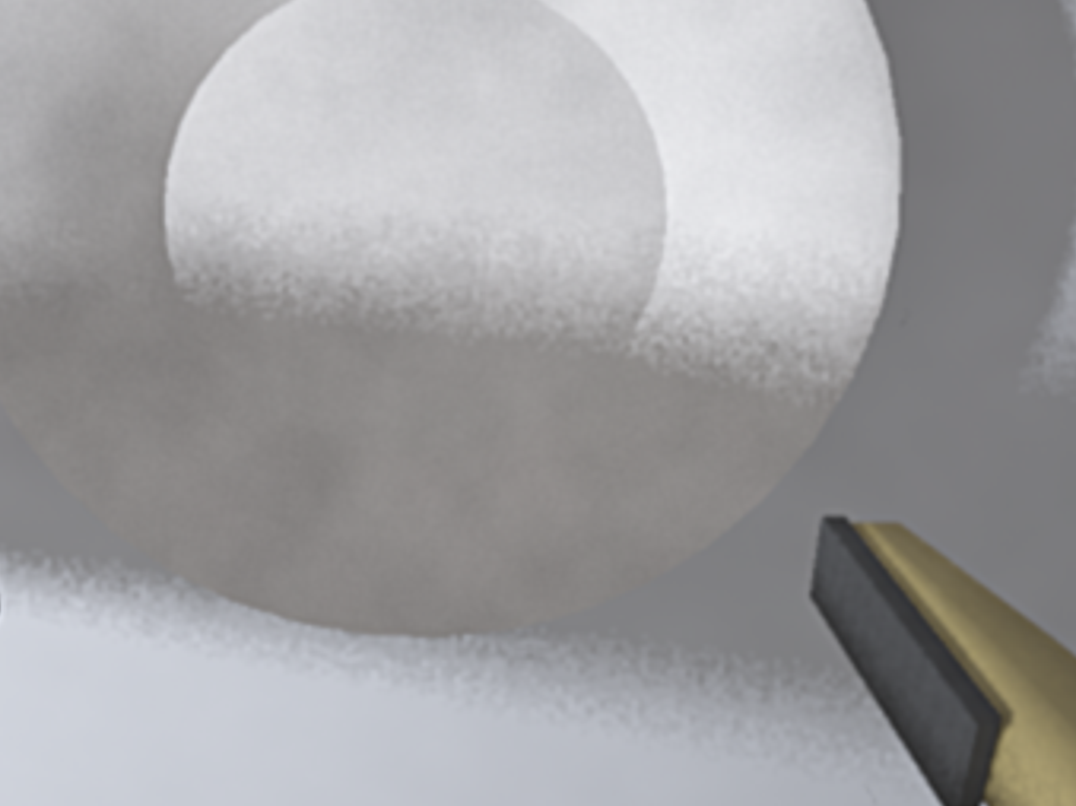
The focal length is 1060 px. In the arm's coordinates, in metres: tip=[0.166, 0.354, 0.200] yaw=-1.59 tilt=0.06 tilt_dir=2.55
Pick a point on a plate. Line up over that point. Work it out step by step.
Plate: pixel (420, 172)
Going straight down, the gripper lands at: (417, 221)
Error right in the picture ≈ 0.001 m
Error up in the picture ≈ 0.009 m
Picture right, in the arm's axes = (cos(yaw), sin(yaw)) = (cos(-1.59), sin(-1.59)) = (-0.019, -1.000)
Picture up, in the arm's axes = (-sin(yaw), cos(yaw)) = (1.000, -0.019)
Move = error right * picture right + error up * picture up = 0.001 * (-0.019, -1.000) + 0.009 * (1.000, -0.019) = (0.009, -0.001) m
New position = tip + move = (0.166, 0.354) + (0.009, -0.001) = (0.175, 0.353) m
Distance to move = sqrt(0.009^2 + (-0.001)^2) = 0.009 m
Lined up before the move (within 0.02 m)? 0.009 < 0.02, so yes
